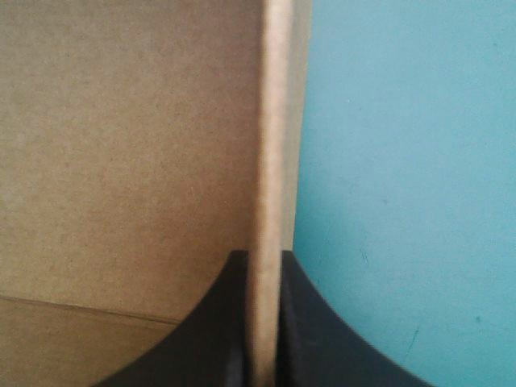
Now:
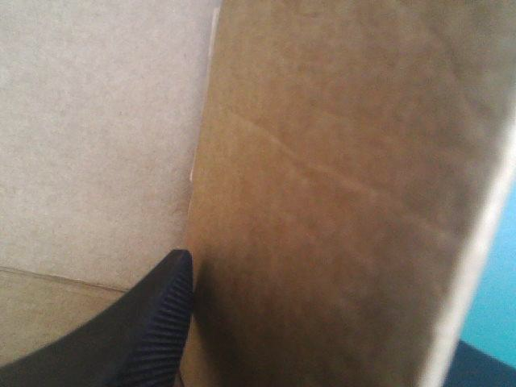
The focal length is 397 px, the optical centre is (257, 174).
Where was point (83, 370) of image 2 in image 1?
on the gripper
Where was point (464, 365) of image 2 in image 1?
on the gripper
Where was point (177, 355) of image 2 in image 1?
on the gripper
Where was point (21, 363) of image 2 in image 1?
on the gripper
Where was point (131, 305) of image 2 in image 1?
on the gripper
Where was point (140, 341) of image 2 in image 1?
on the gripper
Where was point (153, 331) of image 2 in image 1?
on the gripper
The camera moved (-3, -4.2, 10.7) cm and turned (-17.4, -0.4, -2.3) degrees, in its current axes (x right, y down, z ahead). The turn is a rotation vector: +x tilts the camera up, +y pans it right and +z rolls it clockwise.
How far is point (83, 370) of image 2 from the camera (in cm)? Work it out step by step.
In image 1: it moves with the camera, so can't triangulate
Depth by eye ≈ 6.2 cm
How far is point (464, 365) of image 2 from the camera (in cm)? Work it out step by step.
In image 1: it moves with the camera, so can't triangulate
Depth by eye ≈ 6.6 cm
